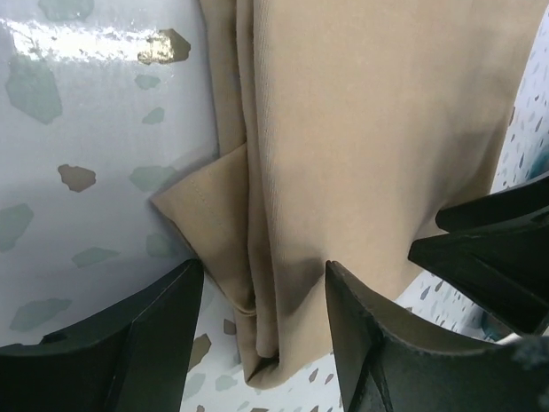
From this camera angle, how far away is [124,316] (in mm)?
85

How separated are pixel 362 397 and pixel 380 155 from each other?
0.124 meters

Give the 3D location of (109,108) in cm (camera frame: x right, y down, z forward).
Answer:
(-5.3, -3.1, 11.3)

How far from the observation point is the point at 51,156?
4.17 inches

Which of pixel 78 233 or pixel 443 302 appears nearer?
pixel 78 233

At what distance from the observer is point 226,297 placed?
16.0 cm

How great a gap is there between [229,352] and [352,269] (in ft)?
0.258

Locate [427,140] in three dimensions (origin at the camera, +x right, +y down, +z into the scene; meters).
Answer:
(0.094, -0.040, 0.209)

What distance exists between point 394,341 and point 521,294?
15.9 cm

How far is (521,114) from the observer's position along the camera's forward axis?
38.1 centimetres

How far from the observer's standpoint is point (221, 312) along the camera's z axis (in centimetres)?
17.0

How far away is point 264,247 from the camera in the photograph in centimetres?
14.5

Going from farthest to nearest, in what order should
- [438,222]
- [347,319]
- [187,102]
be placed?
[438,222] → [187,102] → [347,319]

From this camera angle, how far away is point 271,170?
128 mm

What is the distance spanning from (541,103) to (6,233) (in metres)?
0.534

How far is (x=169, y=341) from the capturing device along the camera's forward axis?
0.102m

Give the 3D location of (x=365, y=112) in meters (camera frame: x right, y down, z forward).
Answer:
(0.043, -0.044, 0.160)

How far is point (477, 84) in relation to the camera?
22.7cm

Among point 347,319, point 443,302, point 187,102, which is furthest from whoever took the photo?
point 443,302

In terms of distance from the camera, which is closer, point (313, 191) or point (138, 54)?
point (138, 54)

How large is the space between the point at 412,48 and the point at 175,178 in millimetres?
134

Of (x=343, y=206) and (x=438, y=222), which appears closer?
(x=343, y=206)
